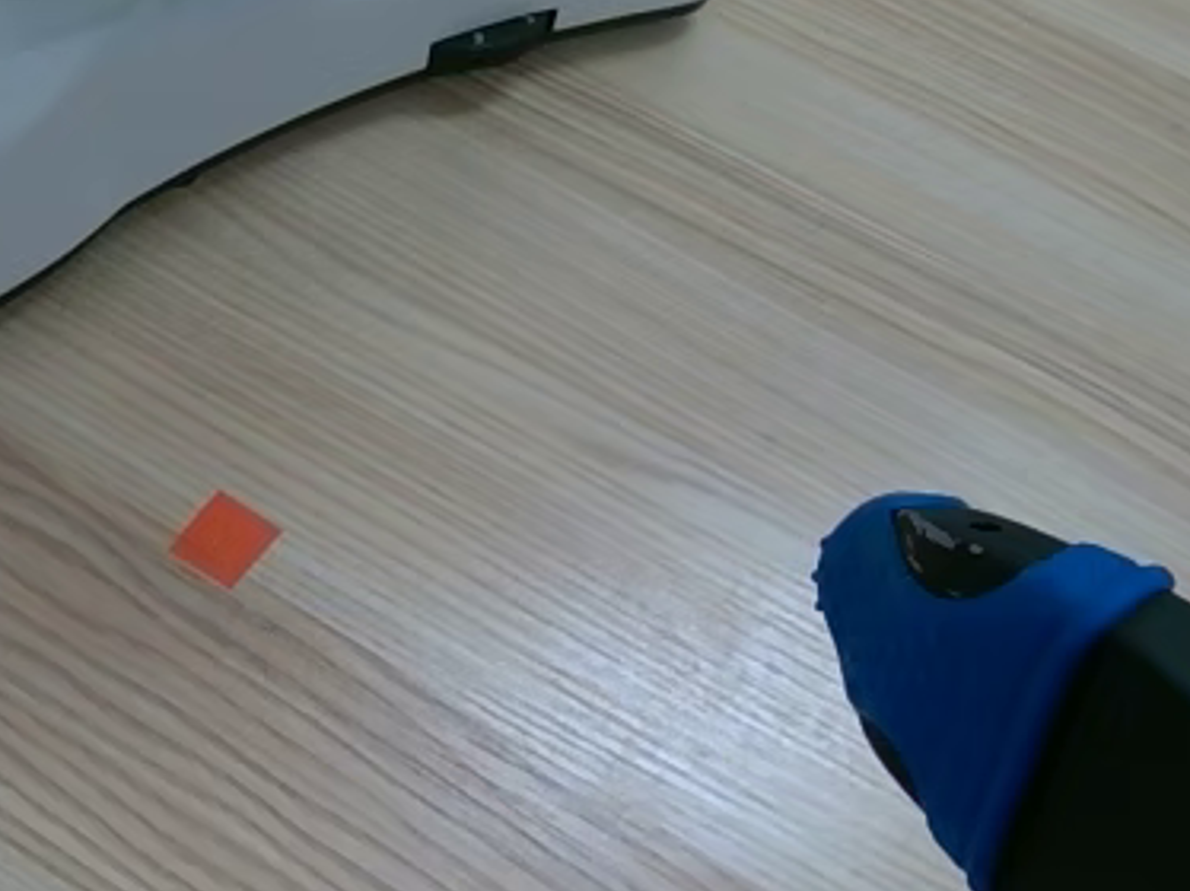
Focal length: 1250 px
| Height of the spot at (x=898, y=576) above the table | 18.5 cm |
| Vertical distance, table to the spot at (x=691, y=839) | 0.0 cm |
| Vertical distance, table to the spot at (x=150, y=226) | 0.0 cm |
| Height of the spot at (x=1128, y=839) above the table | 19.8 cm |
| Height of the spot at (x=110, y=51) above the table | 6.2 cm |
